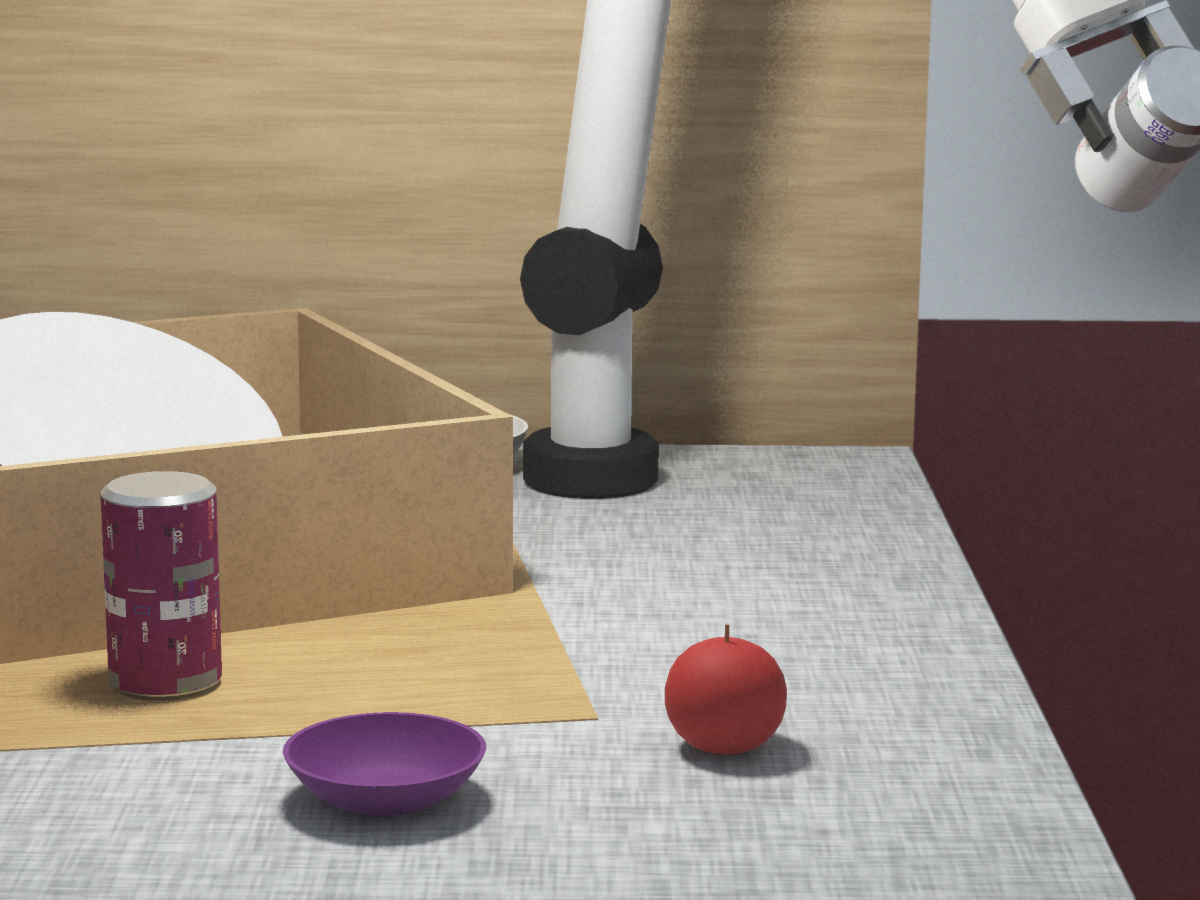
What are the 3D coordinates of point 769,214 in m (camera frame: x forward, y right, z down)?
(2.049, 0.140, -0.195)

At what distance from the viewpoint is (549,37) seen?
201.3 cm

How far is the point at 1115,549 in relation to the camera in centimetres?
421.4

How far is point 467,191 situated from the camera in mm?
2044

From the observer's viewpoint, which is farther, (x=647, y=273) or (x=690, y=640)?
(x=647, y=273)

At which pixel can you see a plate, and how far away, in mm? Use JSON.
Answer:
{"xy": [114, 391], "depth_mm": 1726}

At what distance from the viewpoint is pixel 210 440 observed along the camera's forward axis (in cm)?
171.7

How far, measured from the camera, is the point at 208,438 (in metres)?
1.72

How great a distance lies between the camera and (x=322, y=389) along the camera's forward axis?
190.8cm

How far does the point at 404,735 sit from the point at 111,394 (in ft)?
1.61

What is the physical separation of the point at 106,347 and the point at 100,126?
0.35m

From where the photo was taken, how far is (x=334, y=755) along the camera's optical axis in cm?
132.1

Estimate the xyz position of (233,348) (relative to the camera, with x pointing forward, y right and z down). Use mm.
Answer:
(1926, -285, -79)

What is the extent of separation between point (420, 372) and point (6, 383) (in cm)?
28.2

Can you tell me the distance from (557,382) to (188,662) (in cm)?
52.4

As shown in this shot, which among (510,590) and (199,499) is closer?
(199,499)

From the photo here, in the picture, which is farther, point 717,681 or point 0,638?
point 0,638

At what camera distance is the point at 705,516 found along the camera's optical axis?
5.987ft
